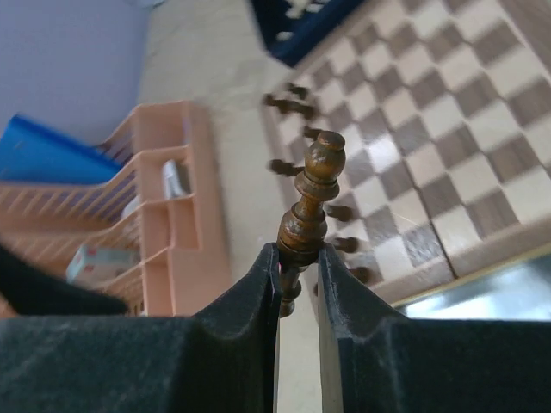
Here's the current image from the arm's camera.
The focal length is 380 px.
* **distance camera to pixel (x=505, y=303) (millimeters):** 266
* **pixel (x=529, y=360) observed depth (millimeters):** 30
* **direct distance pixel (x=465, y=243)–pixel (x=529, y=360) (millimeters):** 275
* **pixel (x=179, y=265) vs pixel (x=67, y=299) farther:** pixel (x=179, y=265)
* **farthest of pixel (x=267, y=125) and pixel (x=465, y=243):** pixel (x=267, y=125)
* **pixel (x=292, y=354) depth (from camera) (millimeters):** 410
